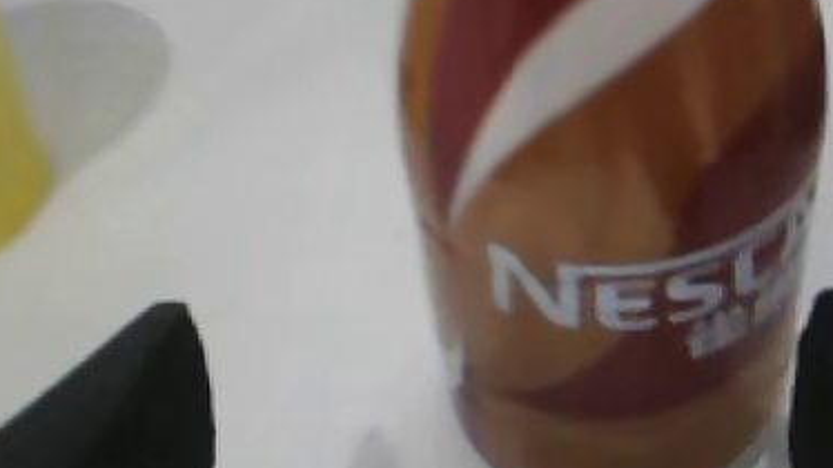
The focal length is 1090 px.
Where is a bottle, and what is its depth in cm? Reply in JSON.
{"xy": [620, 110], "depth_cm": 10.8}
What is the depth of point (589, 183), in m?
0.113
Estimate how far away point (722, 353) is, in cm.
13.5
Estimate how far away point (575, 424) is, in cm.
14.2
